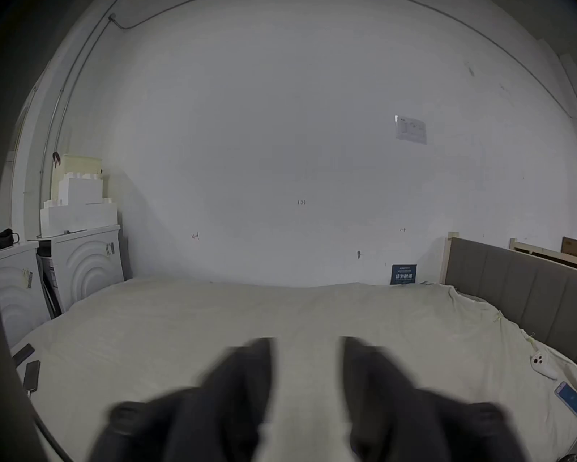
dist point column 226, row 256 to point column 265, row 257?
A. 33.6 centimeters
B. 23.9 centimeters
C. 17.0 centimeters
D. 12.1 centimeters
B.
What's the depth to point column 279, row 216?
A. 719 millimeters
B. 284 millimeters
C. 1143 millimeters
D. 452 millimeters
C.
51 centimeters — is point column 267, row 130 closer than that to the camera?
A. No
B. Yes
A.
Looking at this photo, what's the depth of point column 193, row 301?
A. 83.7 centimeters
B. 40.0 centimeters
A.
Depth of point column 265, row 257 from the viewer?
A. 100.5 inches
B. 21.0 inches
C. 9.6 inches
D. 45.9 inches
D.
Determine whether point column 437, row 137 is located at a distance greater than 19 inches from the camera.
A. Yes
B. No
A.
